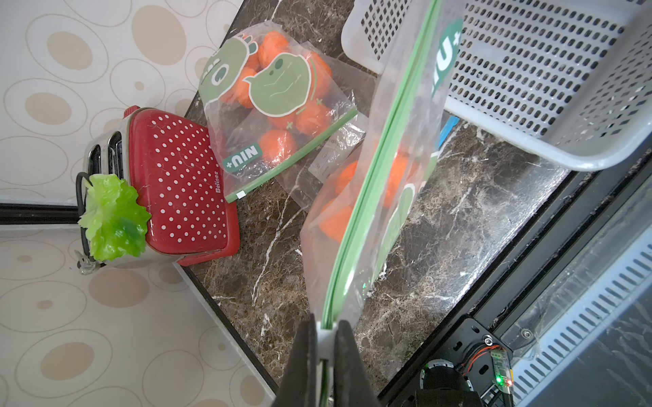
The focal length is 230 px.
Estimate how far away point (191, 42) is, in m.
0.548
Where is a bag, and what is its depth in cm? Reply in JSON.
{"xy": [277, 106], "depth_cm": 38.3}
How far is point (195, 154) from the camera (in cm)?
43.9
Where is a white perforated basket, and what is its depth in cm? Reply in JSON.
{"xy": [551, 83], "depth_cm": 31.8}
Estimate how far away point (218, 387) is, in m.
0.452
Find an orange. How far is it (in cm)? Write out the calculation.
Pixel: (277, 141)
Endpoints: (262, 155), (291, 135)
Size in pixels = √((291 − 262)² + (155 − 135)²) = 35 px
Real size ≈ 5.8 cm
Distance from the camera = focal length × real size ÷ size in pixels = 230 × 5.8 ÷ 35 = 38.1 cm
